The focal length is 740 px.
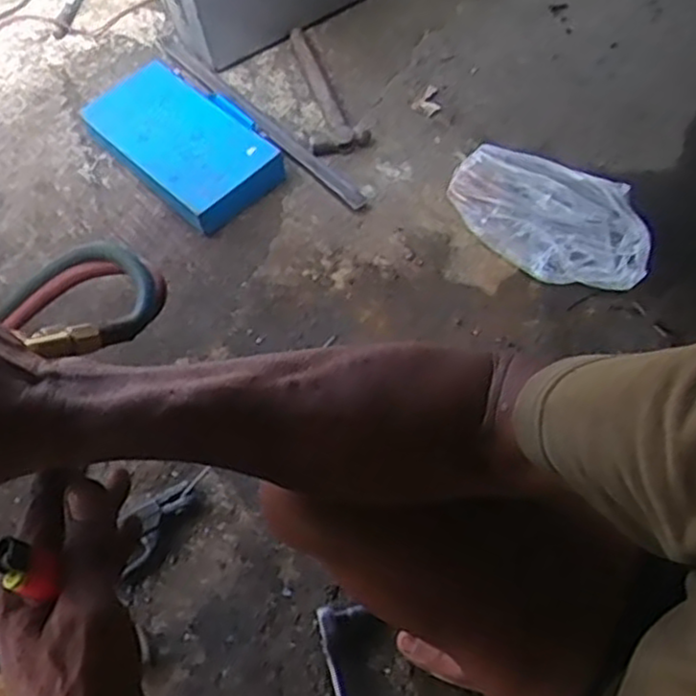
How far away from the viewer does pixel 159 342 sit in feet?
2.990

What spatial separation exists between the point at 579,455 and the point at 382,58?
895mm

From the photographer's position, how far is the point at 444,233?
0.947m

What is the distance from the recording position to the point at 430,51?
1069mm

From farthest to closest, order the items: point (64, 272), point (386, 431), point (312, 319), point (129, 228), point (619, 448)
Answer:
point (129, 228)
point (312, 319)
point (64, 272)
point (386, 431)
point (619, 448)

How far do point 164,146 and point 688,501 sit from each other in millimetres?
878

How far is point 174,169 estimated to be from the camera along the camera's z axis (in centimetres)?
95.7

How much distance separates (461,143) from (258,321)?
0.376 metres

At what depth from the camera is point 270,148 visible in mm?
986

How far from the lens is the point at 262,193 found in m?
0.995

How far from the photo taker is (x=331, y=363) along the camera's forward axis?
381mm

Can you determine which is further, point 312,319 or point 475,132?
point 475,132

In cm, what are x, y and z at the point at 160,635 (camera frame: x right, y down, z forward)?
(-18.5, 28.3, 73.4)

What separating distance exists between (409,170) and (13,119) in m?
0.641

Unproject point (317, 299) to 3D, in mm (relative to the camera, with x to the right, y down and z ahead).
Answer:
(-37, -60, 920)

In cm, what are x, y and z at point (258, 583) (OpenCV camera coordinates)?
(-9.1, 24.0, 75.9)

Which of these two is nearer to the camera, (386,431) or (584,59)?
(386,431)

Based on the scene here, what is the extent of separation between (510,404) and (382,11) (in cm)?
98.4

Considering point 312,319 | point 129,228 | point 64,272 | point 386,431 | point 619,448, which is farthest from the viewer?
point 129,228

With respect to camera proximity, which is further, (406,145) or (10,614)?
(406,145)

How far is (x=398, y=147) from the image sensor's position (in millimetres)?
1020

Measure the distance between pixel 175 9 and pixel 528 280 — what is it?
2.252 feet

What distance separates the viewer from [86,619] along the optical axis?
31.0cm
